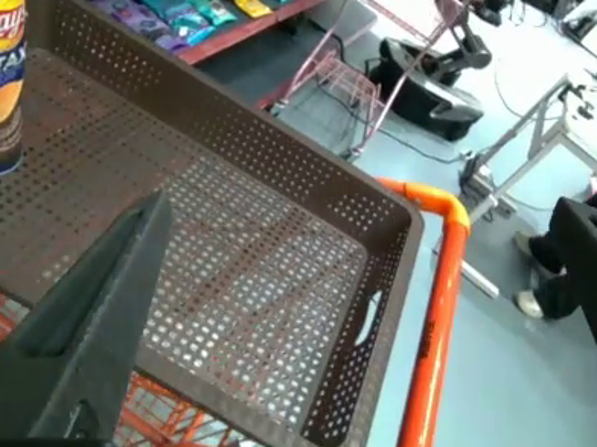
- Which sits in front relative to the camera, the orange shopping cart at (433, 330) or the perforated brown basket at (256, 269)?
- Pretty sure it's the orange shopping cart.
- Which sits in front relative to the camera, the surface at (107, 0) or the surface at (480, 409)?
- Pretty sure it's the surface at (107, 0).
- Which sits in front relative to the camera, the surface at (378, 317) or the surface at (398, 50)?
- Pretty sure it's the surface at (378, 317).
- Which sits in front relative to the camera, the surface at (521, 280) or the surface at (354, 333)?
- Pretty sure it's the surface at (354, 333).
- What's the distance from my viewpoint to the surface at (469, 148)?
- It's 94.2 inches away.
